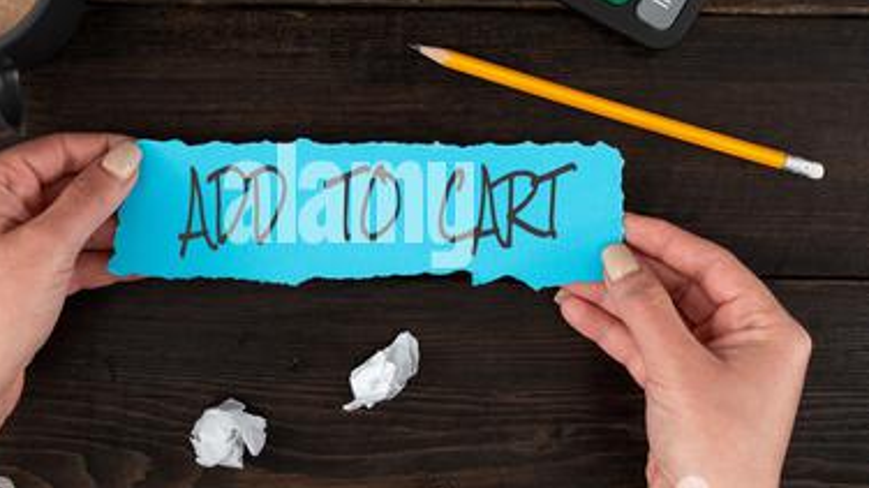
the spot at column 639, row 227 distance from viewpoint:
60.6 cm
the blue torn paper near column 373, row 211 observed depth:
61.5 cm
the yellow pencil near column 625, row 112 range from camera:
60.7 cm
